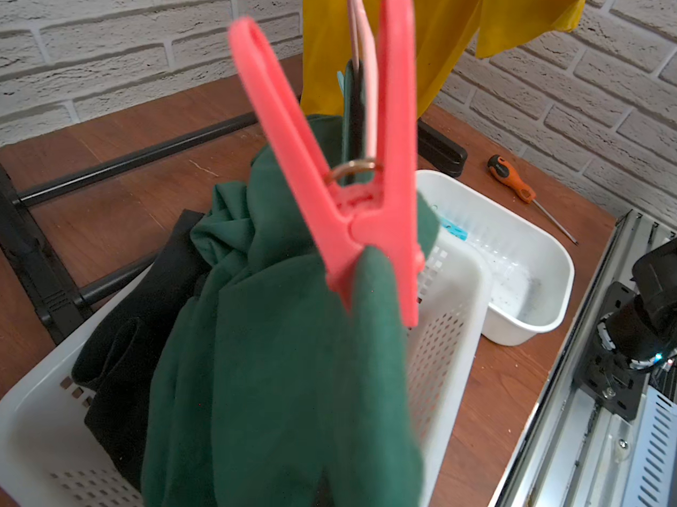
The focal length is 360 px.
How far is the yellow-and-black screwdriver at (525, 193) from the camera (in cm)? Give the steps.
Actual span ≈ 19.7 cm
Endpoints: (490, 158), (576, 244)
Apparent span = √((576 - 490)² + (244 - 158)²) = 122 px
Distance from the camera = focal length × actual span / apparent span = 360 × 19.7 / 122 = 58.1 cm
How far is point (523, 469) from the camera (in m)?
0.36
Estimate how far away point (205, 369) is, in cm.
22.4
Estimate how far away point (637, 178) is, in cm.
64.4
